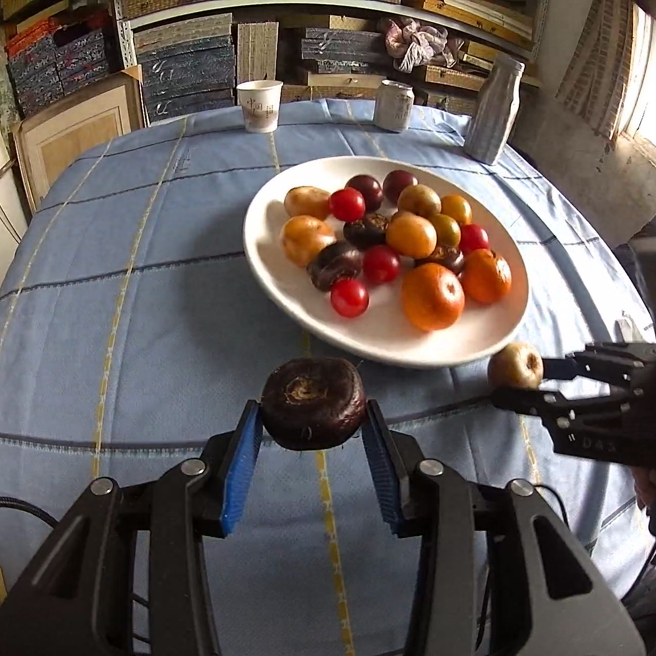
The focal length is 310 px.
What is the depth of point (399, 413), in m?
0.197
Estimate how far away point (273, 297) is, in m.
0.195
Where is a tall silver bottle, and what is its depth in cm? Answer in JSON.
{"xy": [498, 99], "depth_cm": 32.0}
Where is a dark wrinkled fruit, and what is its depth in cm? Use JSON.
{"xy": [314, 399], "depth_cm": 10.9}
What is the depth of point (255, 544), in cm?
15.0
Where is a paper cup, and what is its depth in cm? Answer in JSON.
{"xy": [258, 96], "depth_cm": 36.3}
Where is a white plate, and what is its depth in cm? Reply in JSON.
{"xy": [381, 333], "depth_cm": 21.5}
